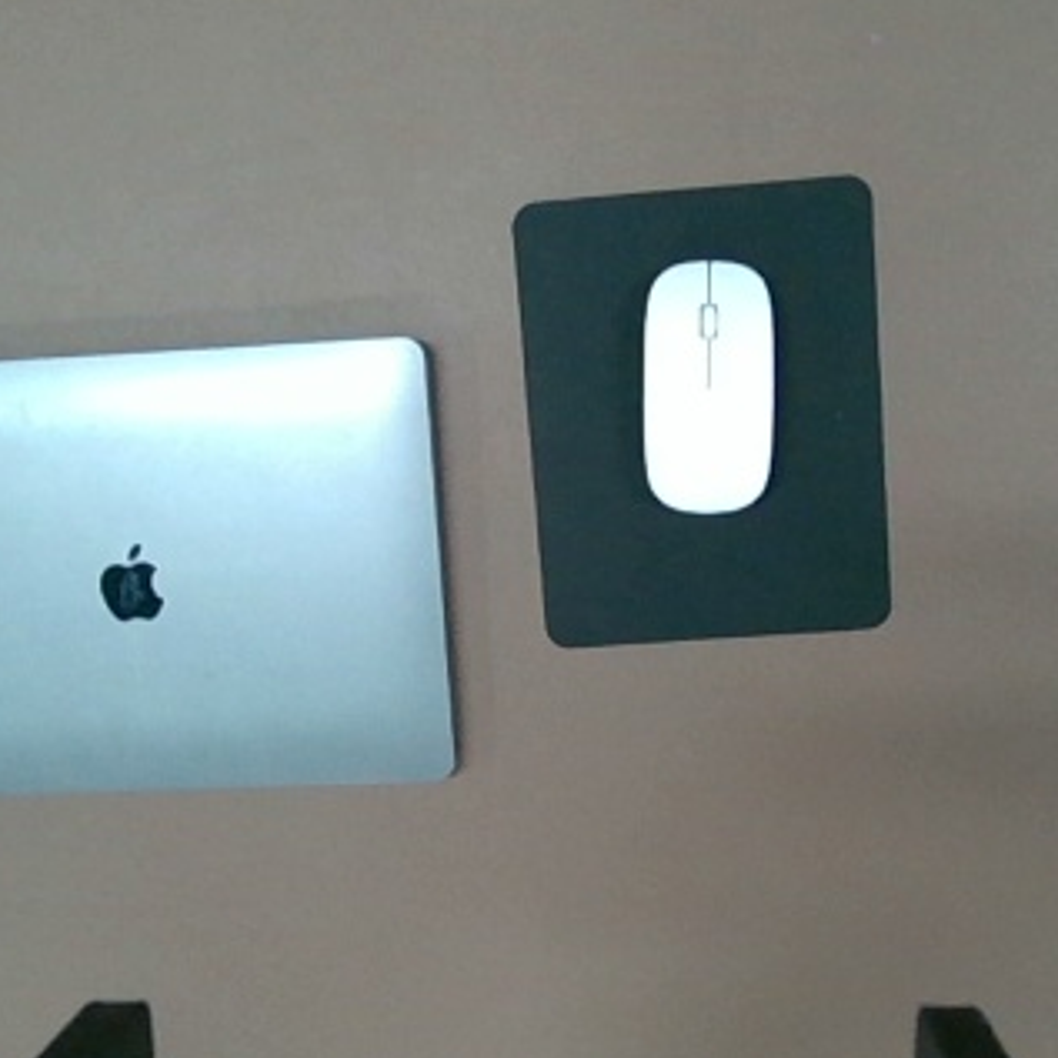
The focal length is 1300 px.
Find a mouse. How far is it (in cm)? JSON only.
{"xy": [712, 312], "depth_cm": 57.6}
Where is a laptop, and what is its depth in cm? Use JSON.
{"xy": [125, 572], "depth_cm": 61.8}
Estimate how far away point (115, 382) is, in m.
0.604
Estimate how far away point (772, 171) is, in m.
0.586
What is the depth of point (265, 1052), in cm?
66.3
